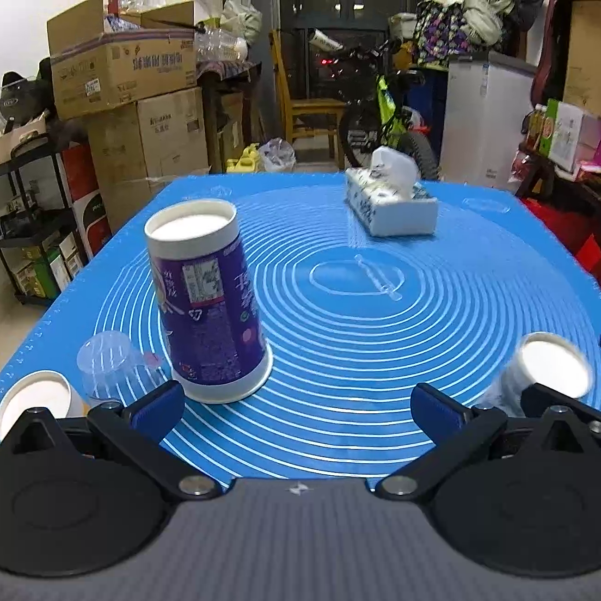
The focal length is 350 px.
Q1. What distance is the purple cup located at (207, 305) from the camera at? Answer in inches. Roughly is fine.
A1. 8 in

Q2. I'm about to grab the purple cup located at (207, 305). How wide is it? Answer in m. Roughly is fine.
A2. 0.06 m

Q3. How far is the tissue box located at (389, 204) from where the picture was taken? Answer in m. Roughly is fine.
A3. 0.39 m

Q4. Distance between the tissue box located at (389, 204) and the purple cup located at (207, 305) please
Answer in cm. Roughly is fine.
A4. 28 cm

